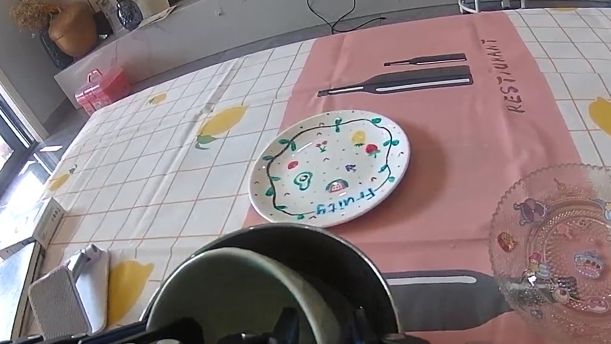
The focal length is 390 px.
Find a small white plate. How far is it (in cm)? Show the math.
Location: (334, 165)
Edge pixels: (250, 195), (408, 143)
Size in the image = sqrt((408 - 250)**2 + (195 - 143)**2) = 166 px
Actual size ~ 14.5 cm
Distance from the camera = focal length * actual size / size in the image = 390 * 14.5 / 166 = 34.1 cm
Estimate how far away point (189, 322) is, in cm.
15.7
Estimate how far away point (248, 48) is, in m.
1.673
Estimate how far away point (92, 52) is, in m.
1.791
